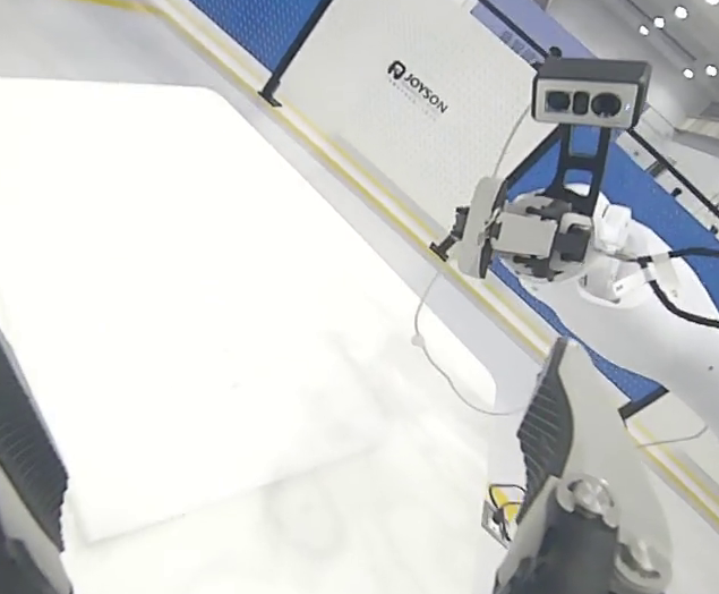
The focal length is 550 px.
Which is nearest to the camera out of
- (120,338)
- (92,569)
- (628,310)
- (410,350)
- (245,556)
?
(92,569)

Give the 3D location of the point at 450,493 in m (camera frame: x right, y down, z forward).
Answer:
(0.085, 0.185, 0.518)

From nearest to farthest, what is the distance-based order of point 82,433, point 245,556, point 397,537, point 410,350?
point 82,433 < point 245,556 < point 397,537 < point 410,350

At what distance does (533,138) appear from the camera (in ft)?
9.96

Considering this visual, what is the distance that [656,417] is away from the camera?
345.7 cm

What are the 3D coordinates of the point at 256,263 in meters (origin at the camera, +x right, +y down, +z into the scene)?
(-0.102, -0.033, 0.531)

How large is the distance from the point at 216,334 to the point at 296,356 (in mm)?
86

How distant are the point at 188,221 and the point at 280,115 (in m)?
2.88

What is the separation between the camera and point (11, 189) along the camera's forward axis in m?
0.36

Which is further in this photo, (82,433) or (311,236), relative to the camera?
(311,236)

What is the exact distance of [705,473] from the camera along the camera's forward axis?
3.52 metres

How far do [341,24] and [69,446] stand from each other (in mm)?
3118

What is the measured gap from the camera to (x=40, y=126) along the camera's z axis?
1.406ft

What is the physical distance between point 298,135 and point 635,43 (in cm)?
499.4

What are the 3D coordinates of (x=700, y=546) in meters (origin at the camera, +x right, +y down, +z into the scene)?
(1.729, 1.267, 2.850)

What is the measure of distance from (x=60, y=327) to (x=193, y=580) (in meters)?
0.17

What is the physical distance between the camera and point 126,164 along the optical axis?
0.48m

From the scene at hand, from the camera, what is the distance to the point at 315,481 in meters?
0.39

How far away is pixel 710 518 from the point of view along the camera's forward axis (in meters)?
3.28

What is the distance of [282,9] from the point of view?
300.8cm

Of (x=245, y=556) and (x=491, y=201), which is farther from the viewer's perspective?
(x=491, y=201)

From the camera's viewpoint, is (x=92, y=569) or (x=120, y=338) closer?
(x=92, y=569)

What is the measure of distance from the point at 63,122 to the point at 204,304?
0.704 ft
